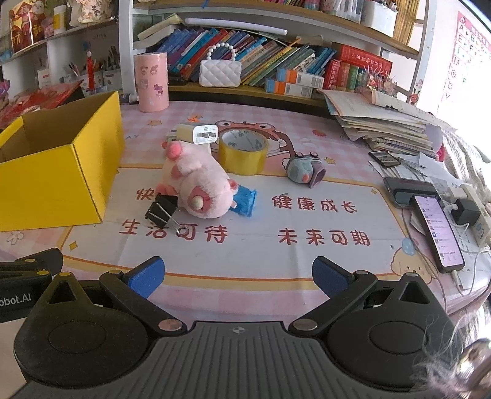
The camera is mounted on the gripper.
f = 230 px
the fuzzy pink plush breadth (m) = 0.099
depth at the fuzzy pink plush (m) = 0.244
